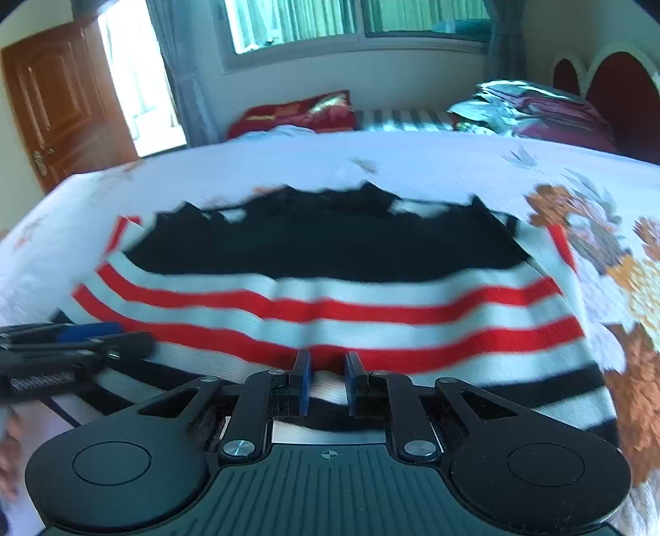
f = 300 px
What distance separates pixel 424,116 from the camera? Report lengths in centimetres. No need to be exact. That's 141 centimetres.
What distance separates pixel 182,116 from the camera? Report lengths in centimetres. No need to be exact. That's 160 centimetres.
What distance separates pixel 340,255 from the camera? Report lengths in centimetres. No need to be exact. That's 23 centimetres.
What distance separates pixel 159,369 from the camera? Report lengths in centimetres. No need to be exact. That's 17 centimetres.
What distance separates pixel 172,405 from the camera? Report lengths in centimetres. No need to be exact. That's 7 centimetres.
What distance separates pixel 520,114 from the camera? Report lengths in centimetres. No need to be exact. That's 72 centimetres.
